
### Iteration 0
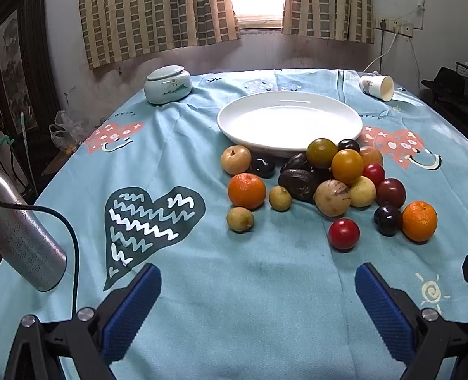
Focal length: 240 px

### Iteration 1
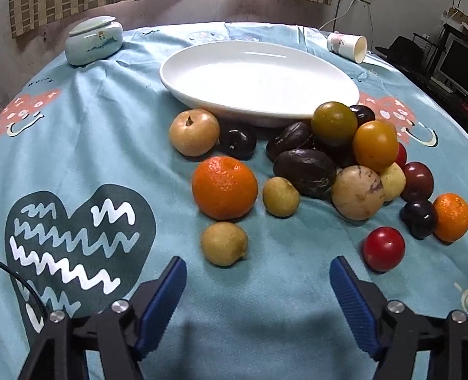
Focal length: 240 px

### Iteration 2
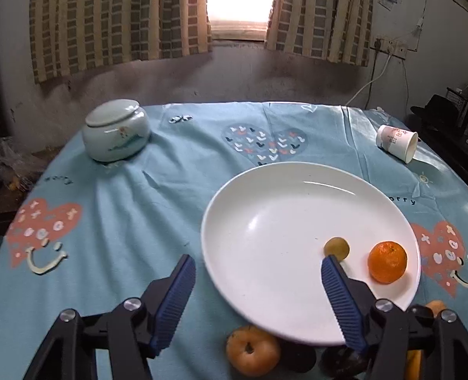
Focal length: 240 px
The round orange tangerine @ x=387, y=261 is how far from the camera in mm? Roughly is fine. 197 mm.
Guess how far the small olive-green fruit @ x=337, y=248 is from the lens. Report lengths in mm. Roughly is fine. 229 mm.
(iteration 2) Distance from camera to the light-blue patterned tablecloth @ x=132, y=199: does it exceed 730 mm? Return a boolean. False
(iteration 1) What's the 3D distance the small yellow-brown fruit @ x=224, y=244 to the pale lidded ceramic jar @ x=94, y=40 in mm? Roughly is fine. 471 mm.
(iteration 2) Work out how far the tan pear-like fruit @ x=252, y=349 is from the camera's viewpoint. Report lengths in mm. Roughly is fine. 158 mm.
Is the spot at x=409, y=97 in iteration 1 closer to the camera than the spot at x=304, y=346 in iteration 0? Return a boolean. False
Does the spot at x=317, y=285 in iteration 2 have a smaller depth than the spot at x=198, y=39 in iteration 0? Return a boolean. True
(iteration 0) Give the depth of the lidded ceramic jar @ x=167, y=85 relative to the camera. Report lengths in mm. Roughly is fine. 564 mm.
